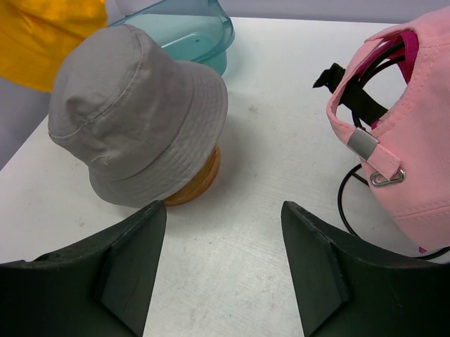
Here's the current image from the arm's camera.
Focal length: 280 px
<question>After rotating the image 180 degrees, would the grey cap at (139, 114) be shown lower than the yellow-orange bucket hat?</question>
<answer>No.</answer>
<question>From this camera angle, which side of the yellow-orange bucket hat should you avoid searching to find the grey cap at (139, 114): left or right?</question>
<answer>Left.</answer>
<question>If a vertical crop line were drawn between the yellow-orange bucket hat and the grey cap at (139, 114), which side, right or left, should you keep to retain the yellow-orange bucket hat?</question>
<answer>Left.</answer>
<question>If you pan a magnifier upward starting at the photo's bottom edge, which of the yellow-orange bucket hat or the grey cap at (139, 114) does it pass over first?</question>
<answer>The grey cap.</answer>
